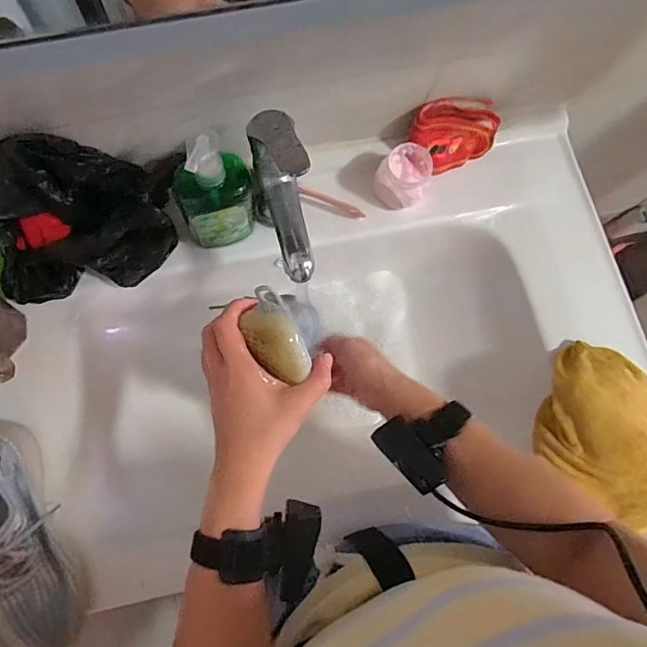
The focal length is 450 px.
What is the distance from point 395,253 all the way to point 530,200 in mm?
177

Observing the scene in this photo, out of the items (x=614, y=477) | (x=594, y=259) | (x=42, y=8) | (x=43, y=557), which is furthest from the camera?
(x=42, y=8)

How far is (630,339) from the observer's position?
1.923 feet

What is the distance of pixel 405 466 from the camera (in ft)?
1.391

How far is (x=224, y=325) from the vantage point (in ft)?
1.155

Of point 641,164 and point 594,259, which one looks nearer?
point 594,259

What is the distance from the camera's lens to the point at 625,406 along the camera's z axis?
0.524 meters

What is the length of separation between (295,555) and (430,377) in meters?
0.364

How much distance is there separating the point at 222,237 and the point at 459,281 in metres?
0.305

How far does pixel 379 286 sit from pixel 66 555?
0.510 metres

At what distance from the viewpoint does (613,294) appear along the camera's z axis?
0.598 meters

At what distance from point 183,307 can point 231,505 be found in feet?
1.141

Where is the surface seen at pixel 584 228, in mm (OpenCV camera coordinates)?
(321, -118, 609)

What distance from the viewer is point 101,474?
513 millimetres

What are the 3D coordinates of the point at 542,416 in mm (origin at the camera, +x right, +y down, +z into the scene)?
(246, 107, 548)

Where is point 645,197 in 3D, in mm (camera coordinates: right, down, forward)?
(715, -282, 1115)

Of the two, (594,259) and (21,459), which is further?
(594,259)

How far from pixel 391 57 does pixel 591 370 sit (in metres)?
0.416

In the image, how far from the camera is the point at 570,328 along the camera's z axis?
60.8 cm

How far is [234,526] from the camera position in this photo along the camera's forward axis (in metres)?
0.328

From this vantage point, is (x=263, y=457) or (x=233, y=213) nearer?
(x=263, y=457)

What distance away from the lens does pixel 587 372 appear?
54.1 cm

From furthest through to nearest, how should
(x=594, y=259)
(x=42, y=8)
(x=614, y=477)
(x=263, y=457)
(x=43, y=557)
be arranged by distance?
(x=42, y=8), (x=594, y=259), (x=614, y=477), (x=43, y=557), (x=263, y=457)
